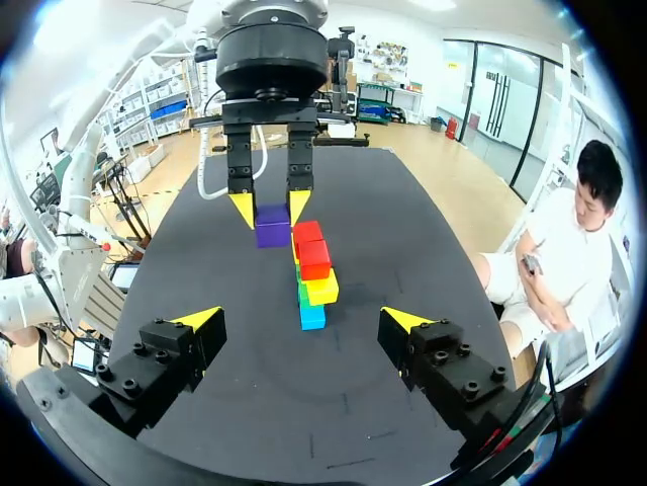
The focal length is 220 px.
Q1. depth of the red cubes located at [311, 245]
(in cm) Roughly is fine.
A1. 23

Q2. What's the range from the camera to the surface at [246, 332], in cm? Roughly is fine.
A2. 27

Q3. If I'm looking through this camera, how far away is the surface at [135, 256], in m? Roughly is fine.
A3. 0.89

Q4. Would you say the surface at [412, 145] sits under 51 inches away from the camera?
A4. No.

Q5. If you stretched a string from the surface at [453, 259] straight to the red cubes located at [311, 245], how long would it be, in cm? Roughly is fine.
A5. 31

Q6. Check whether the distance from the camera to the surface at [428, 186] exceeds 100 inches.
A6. No.

